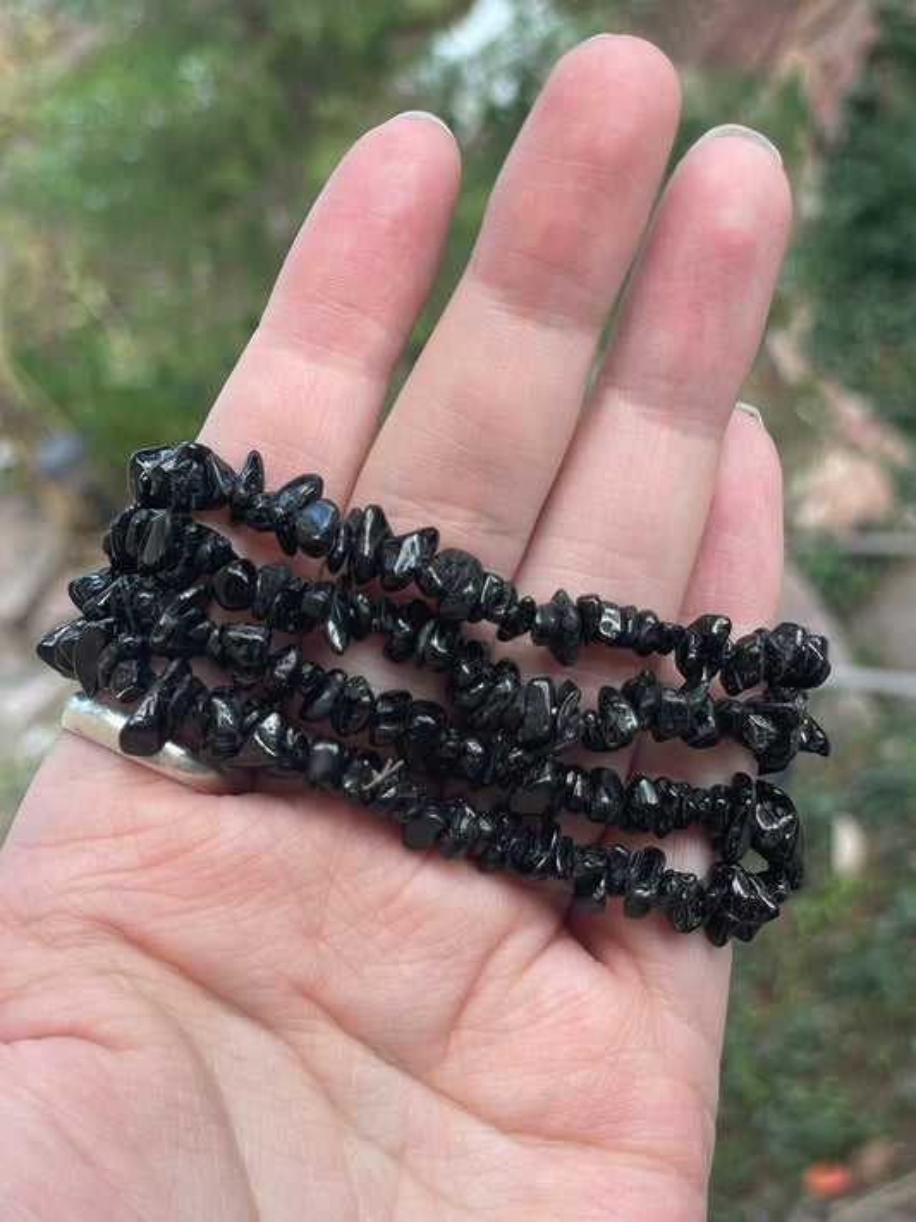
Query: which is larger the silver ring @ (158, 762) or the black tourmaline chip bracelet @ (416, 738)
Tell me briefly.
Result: my pick is the black tourmaline chip bracelet
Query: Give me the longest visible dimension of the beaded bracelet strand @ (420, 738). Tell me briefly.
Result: I'd say 8.3 cm.
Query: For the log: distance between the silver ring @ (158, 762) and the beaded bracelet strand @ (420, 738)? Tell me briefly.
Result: Close to 2.8 cm.
